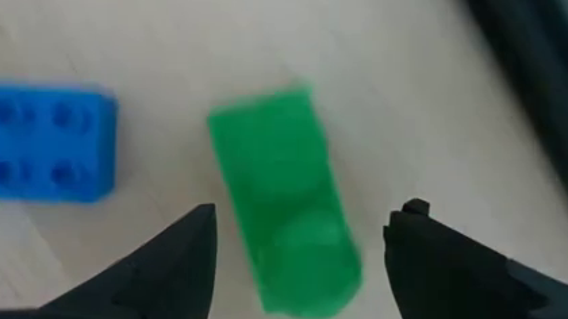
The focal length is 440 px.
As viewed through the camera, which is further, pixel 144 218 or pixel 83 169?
pixel 144 218

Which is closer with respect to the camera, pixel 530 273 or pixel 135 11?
pixel 530 273

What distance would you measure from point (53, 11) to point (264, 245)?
100 millimetres

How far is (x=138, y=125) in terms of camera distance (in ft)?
0.451

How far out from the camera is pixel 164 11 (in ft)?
0.447

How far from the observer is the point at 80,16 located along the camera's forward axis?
133mm

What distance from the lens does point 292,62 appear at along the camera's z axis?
0.142 metres

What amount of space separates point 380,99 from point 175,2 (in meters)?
0.074

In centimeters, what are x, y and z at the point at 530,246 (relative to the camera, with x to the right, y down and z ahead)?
(8.3, 3.0, 15.4)

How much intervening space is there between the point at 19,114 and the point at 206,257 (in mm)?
69

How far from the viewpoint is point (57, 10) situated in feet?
0.435

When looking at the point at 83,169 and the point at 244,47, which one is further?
the point at 244,47

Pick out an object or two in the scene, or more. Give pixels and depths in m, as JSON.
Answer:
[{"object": "green block", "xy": [286, 218], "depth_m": 0.135}]

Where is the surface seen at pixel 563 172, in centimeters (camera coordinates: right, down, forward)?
(9.3, 0.4, 15.2)

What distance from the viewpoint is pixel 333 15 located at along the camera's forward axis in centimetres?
14.2

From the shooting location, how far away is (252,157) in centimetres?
13.3

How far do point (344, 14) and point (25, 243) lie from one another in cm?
12.8

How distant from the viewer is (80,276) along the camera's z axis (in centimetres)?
13.8
